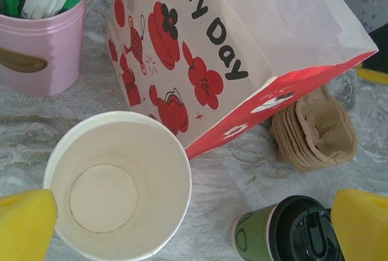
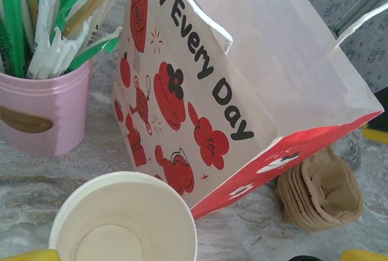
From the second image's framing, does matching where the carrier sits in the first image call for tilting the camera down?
yes

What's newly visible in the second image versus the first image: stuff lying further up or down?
up

